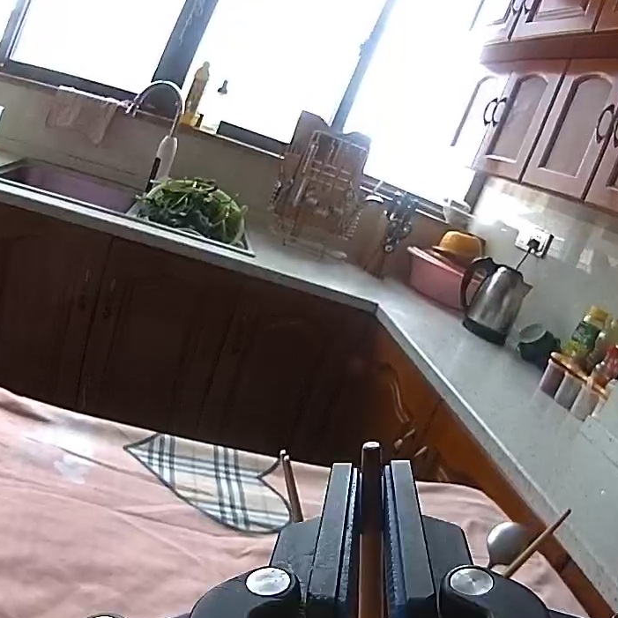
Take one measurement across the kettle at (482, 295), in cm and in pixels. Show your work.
Real size ≈ 19.7 cm
Endpoints: (460, 284), (518, 312)
Size in pixels = √((518 − 460)² + (312 − 284)²) = 64 px
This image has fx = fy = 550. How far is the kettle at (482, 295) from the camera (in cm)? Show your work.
Distance = focal length × real size ÷ size in pixels = 550 × 19.7 ÷ 64 = 169.3 cm
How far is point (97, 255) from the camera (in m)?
1.21
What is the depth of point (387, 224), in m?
1.80
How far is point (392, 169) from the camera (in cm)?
210.2
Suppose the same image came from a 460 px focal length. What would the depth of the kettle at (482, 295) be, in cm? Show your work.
Distance = focal length × real size ÷ size in pixels = 460 × 19.7 ÷ 64 = 141.6 cm
